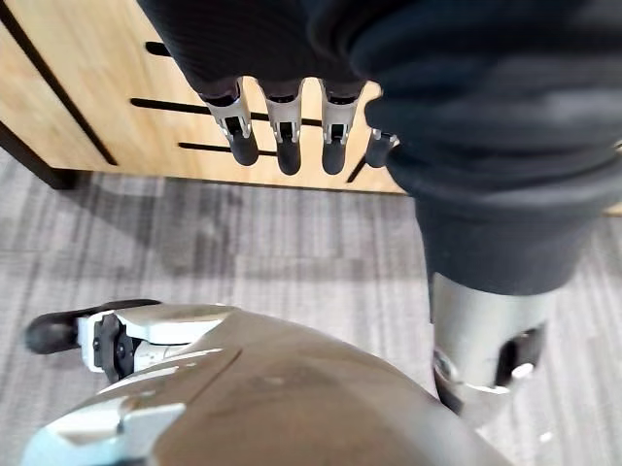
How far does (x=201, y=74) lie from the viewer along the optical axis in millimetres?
90

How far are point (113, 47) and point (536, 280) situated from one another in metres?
0.457

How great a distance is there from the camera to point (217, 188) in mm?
719

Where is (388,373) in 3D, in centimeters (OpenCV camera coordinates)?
(3.1, 5.8, 13.0)

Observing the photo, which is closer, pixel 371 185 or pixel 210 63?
pixel 210 63

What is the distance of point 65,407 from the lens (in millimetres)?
529

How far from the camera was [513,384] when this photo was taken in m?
0.086

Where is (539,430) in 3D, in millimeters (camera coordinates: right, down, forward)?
(507, 433, 673)

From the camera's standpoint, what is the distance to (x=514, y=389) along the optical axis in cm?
8.8

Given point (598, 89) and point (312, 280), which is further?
point (312, 280)

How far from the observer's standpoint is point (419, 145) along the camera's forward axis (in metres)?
0.065

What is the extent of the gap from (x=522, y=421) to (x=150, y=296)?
872 millimetres

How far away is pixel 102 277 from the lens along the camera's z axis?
0.611 meters

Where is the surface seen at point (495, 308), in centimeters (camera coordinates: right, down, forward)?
(4.6, 1.7, 7.6)

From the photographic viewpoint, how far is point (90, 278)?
606 millimetres

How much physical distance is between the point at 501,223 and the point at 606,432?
102.9 centimetres

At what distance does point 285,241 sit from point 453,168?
25.81 inches

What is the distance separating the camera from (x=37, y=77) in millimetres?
371

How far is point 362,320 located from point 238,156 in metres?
0.588

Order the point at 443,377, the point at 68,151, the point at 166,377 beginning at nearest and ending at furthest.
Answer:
the point at 443,377, the point at 166,377, the point at 68,151

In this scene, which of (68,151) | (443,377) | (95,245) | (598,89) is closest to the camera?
(598,89)

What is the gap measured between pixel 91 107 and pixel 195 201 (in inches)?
11.55

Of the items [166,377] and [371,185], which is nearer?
[166,377]
